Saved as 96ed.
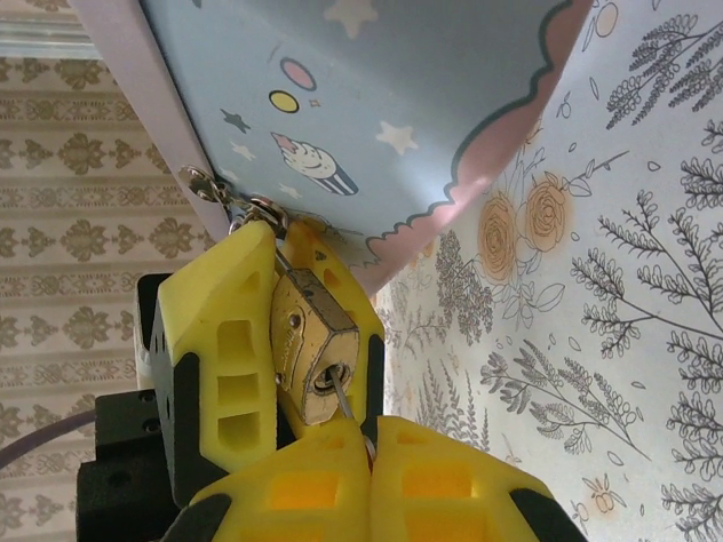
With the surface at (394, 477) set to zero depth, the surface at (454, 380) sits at 8.0 inches.
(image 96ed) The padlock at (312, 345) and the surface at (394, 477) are 1.6 inches apart.
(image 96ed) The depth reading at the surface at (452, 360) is 10.8 inches.
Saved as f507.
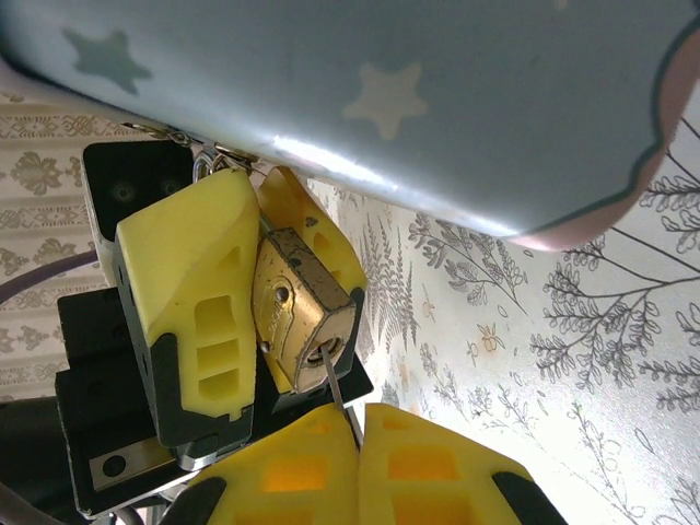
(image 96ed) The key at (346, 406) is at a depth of 4.2 inches.
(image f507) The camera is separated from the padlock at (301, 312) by 3.6 inches.
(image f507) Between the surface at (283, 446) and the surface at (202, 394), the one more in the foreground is the surface at (283, 446).
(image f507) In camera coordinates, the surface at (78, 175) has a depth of 27.2 inches.
